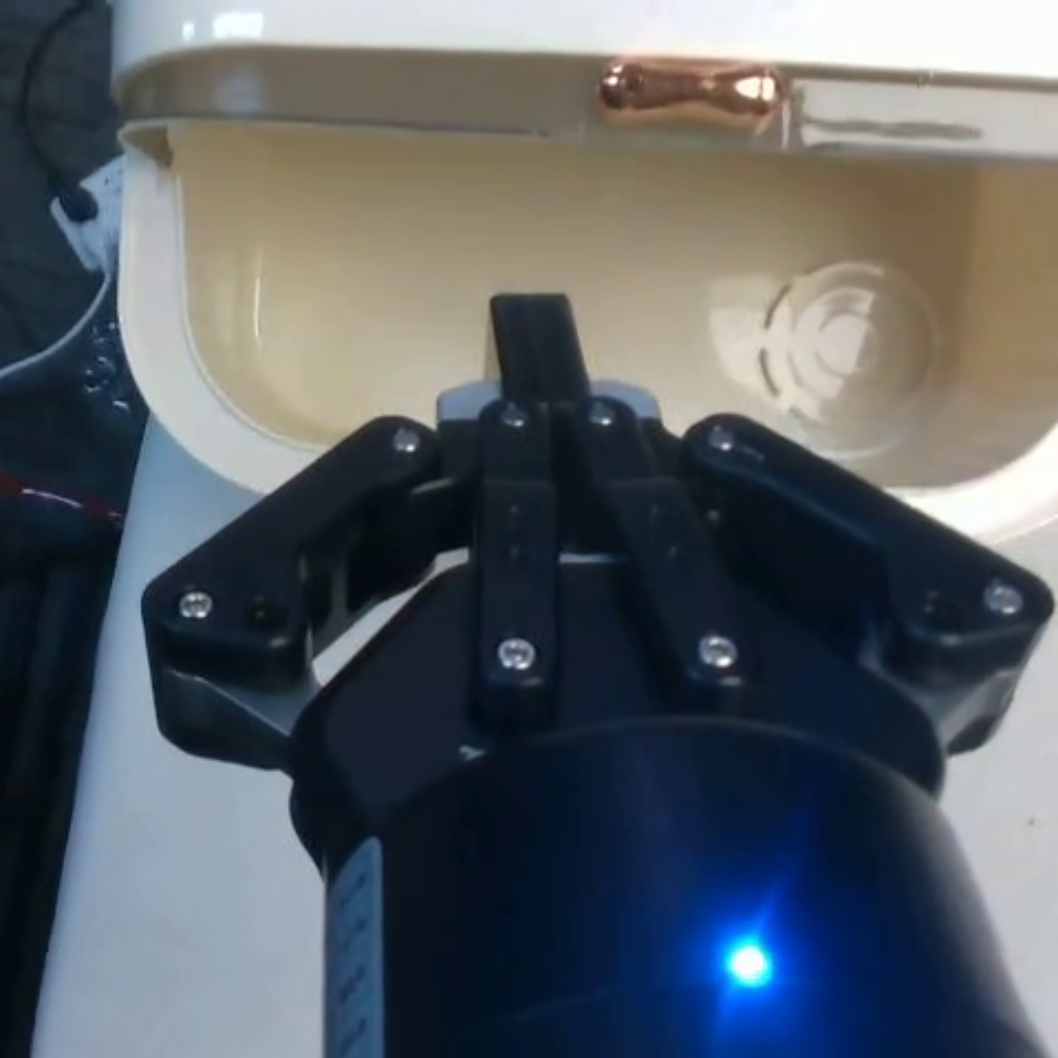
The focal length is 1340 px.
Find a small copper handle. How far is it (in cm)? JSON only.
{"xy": [640, 89], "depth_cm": 32.5}
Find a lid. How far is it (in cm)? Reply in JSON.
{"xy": [854, 303], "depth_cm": 57.3}
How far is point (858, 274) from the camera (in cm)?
57.2
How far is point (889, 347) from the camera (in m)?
0.573
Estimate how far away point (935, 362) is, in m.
0.570
